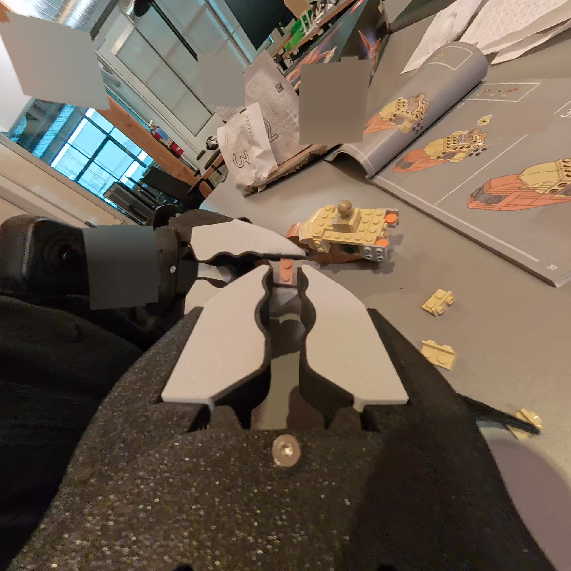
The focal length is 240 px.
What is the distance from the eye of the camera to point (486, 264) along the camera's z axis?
14.5 cm

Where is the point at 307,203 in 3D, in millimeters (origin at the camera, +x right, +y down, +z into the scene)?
(31, -113, 332)

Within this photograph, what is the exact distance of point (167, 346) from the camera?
0.254ft

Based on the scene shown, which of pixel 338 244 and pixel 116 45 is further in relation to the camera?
pixel 116 45

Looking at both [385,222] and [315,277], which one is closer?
[315,277]

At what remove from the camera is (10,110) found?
9.462 ft

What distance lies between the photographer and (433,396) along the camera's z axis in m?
0.065

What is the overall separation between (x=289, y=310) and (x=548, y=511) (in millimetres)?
187

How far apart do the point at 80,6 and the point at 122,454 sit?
18.636 feet

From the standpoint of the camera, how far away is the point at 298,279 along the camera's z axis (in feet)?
0.412

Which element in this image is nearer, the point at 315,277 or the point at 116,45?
the point at 315,277

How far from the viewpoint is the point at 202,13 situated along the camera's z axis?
195.46 inches

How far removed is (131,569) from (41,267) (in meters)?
0.162

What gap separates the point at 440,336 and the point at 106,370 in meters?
0.272

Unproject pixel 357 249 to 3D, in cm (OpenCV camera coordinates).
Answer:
(5.8, -2.9, 19.4)

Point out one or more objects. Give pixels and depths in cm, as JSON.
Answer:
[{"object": "small salmon-brown two-stud lego plate", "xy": [286, 272], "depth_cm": 13.5}, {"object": "grey tabletop", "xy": [309, 191], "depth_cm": 34.7}, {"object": "open grey instruction booklet", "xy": [482, 197], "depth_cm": 16.6}]

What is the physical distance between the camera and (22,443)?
0.148m

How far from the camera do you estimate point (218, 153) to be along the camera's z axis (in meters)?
1.775
